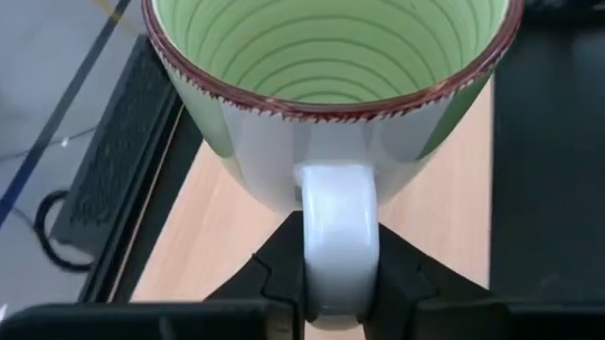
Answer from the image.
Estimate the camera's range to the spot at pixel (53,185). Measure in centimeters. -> 142.4 cm
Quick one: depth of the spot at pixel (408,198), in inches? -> 8.9 in
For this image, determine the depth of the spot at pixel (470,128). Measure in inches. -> 9.7 in
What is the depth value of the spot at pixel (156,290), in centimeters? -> 21.2 cm
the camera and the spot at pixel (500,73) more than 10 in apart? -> Yep
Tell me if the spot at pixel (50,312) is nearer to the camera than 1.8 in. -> Yep
